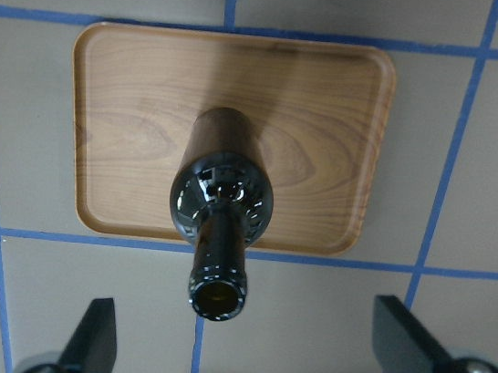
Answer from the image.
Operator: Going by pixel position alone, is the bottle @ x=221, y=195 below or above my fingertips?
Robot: above
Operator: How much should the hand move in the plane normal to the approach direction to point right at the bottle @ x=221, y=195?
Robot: left by 0.2 inches, up by 0.8 inches
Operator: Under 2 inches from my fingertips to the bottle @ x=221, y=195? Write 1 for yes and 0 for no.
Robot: 0
